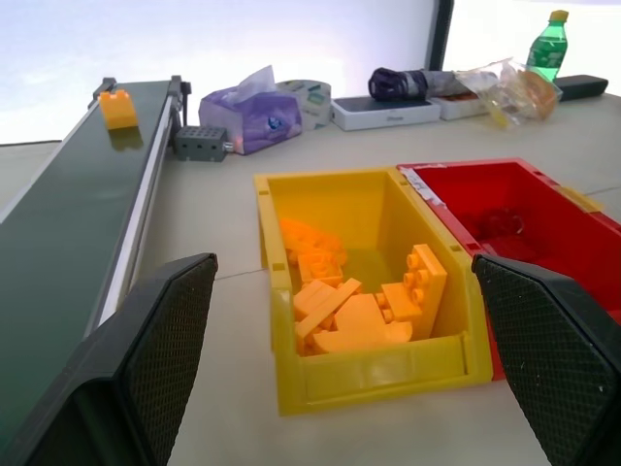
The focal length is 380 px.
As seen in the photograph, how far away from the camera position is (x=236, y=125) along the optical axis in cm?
51.3

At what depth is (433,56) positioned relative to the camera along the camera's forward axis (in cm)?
93.9

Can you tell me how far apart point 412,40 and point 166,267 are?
983 millimetres

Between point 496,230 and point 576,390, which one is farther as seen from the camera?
point 496,230

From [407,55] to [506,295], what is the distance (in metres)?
0.965

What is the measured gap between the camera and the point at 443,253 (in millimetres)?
228

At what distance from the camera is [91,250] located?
225 mm

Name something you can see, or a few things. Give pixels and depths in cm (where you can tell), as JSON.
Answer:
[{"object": "conveyor", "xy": [68, 205]}, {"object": "small yellow-orange studded block", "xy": [117, 108], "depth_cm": 41.7}]

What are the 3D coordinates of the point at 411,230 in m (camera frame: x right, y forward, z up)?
(0.073, 0.271, 0.003)

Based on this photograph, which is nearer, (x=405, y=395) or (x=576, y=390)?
(x=576, y=390)

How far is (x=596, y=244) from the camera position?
25.5 cm

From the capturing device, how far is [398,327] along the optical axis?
0.228m

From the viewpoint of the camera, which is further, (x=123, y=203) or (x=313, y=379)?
(x=123, y=203)

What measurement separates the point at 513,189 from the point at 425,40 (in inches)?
28.86

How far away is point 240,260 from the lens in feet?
1.097

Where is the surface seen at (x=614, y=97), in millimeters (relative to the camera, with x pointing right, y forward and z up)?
(641, 793, 287)

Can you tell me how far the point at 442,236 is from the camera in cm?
23.3

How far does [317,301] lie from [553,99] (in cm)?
62.8
